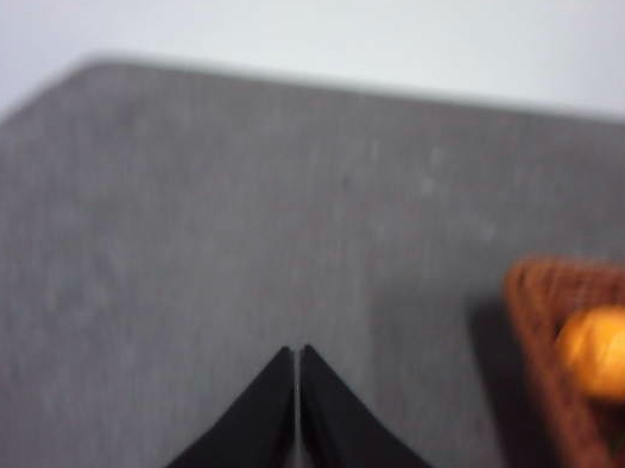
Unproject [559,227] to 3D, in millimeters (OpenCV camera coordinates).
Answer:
(215, -6, 476)

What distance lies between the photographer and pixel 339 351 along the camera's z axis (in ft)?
1.065

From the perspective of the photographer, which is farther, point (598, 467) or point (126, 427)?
point (126, 427)

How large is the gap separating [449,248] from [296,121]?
25.9cm

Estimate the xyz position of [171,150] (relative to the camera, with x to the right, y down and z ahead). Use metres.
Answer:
(-0.135, -0.080, 0.514)

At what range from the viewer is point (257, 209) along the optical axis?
0.445m

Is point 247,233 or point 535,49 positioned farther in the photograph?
point 535,49

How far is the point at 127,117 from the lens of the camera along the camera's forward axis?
1.867 ft

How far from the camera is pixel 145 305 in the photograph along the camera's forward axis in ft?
1.106

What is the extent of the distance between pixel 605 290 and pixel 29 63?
0.741 meters

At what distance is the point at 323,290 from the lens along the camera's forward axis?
0.370 m

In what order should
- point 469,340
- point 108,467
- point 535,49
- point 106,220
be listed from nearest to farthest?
point 108,467 → point 469,340 → point 106,220 → point 535,49

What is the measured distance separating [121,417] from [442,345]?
0.191m

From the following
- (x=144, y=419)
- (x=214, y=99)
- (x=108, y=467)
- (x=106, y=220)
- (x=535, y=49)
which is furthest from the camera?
(x=535, y=49)

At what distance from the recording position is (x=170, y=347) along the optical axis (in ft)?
1.024

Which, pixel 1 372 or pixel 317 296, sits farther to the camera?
pixel 317 296

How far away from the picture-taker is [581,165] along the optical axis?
591 millimetres

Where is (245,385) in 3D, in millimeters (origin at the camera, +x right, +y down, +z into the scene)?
(-37, 83, 296)

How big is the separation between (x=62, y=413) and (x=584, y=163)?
1.828 ft

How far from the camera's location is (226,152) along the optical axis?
522 millimetres

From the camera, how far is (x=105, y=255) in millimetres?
373

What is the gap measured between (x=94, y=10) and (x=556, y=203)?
0.601 m

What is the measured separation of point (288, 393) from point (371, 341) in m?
0.239
